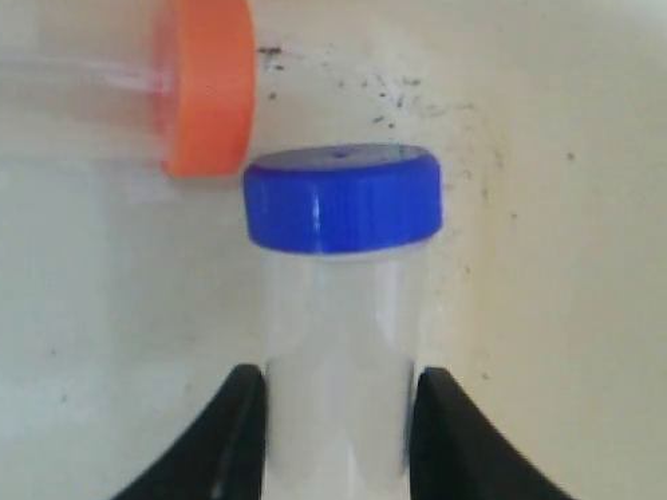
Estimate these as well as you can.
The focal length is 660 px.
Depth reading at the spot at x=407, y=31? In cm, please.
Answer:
~14.0 cm
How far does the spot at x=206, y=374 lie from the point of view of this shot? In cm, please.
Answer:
~14.8 cm
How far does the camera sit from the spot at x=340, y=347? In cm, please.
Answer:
~9.4 cm
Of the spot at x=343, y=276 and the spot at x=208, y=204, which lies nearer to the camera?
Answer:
the spot at x=343, y=276
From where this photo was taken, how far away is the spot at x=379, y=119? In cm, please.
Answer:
~14.8 cm
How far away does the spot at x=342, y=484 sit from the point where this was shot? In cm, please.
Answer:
~9.9 cm
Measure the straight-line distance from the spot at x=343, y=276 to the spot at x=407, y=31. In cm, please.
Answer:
~7.2 cm
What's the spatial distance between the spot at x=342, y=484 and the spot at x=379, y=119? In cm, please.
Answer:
~8.1 cm
